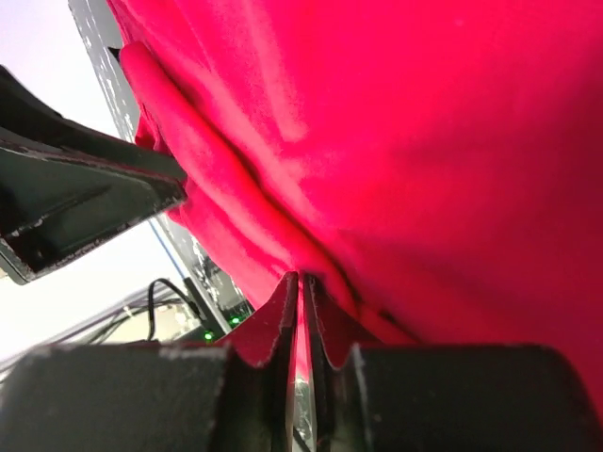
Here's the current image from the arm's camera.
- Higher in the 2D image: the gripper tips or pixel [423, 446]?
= the gripper tips
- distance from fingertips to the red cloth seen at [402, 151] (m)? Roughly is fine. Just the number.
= 0.09
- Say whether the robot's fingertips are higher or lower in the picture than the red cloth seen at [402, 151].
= lower
